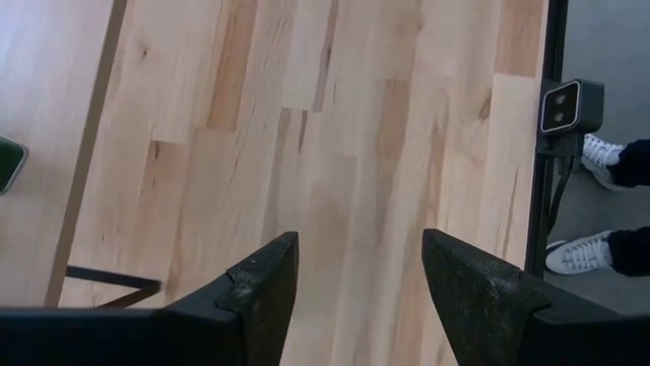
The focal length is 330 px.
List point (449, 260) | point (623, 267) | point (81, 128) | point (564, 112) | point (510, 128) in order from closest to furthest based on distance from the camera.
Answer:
point (449, 260)
point (81, 128)
point (564, 112)
point (510, 128)
point (623, 267)

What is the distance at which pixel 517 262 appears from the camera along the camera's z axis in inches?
13.44

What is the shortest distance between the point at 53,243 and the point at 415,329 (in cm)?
31.1

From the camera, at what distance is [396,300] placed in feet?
1.103

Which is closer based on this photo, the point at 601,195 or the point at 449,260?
the point at 449,260

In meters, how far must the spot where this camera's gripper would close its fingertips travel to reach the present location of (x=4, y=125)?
0.228

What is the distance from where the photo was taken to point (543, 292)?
6.2cm

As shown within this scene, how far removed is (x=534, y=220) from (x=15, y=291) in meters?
0.429

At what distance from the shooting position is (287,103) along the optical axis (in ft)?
1.146

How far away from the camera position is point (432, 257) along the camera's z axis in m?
0.096

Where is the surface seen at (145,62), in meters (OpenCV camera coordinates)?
(-0.195, -0.132, 0.349)

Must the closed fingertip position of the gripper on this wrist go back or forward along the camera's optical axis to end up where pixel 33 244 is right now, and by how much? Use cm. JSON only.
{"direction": "forward", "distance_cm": 8.1}

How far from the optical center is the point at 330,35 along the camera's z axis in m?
0.356

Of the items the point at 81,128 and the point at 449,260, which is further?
the point at 81,128

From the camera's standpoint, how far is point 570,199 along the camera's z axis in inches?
43.97

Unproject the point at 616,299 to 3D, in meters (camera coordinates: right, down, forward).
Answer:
(0.963, 0.378, 1.081)

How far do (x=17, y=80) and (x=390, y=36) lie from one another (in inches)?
12.53

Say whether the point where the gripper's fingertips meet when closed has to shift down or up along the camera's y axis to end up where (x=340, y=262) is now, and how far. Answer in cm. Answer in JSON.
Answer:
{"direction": "down", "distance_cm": 6.0}

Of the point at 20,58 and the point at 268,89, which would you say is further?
the point at 268,89

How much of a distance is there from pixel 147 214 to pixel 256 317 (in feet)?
1.059

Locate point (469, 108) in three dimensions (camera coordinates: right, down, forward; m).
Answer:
(0.153, -0.083, 0.353)

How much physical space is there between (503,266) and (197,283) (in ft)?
1.055

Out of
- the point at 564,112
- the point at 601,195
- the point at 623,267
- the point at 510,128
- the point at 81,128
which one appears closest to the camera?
the point at 81,128

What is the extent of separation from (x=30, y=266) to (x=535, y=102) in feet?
1.488

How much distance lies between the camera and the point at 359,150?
1.138ft

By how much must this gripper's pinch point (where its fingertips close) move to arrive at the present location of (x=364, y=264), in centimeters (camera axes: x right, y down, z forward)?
(2.8, 6.2, 22.9)

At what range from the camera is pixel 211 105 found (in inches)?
13.67
